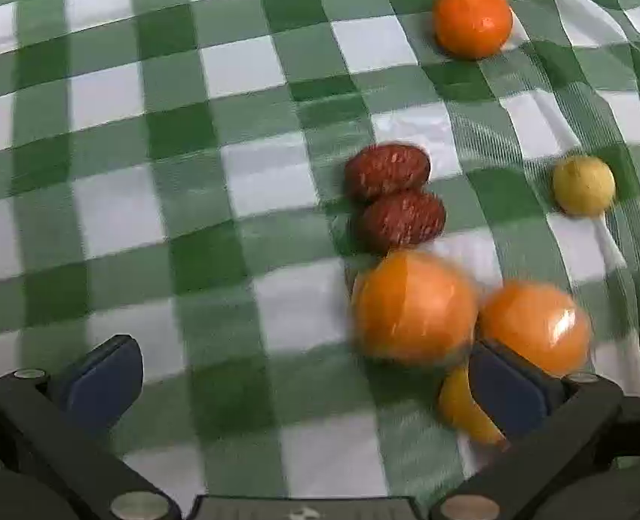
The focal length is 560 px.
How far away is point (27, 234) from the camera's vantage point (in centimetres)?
19.7

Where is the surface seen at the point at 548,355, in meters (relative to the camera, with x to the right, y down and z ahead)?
(0.074, 0.032, 0.169)

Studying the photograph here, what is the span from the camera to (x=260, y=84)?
0.736 ft

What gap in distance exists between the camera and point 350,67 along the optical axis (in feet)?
0.754

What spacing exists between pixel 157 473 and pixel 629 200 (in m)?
0.212

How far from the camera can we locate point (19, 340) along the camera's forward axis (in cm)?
18.3

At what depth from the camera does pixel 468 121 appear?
224mm

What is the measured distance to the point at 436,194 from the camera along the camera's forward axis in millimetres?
213

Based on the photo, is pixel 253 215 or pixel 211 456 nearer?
pixel 211 456

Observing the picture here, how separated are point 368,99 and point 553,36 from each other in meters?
0.101

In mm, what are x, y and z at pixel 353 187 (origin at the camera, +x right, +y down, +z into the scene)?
(13, -27, 206)

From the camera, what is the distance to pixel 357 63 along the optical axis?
9.09 inches

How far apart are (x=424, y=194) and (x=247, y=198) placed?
65mm

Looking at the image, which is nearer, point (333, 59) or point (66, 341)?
point (66, 341)

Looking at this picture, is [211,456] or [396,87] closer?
[211,456]

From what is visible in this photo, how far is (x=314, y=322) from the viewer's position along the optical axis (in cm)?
19.3

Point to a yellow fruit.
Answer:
(463,408)

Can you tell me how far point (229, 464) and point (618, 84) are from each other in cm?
23.3
